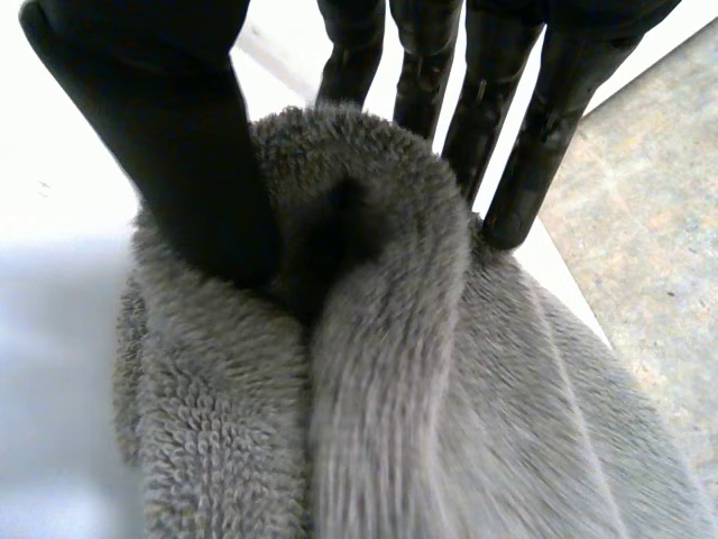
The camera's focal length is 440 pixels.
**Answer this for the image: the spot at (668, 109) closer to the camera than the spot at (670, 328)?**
no

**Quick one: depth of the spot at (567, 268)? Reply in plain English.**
Around 0.701 m.

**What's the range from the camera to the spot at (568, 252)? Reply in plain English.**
It's roughly 0.723 m from the lens.

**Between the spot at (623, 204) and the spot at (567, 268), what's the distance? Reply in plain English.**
Best guess: 0.130 m.

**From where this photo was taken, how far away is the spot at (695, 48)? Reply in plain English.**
0.693 m or so.

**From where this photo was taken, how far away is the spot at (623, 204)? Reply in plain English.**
Estimated at 0.685 m.

